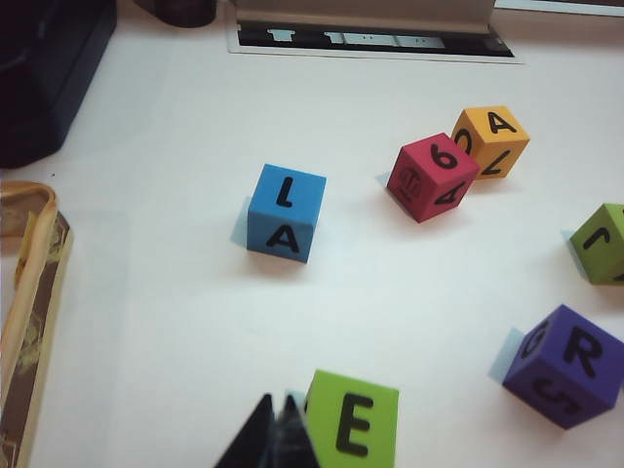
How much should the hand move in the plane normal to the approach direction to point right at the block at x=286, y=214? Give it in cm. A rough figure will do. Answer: 2 to the left; 6 down
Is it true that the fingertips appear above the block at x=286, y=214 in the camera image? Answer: no
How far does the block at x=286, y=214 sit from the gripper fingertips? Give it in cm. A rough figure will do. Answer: 23
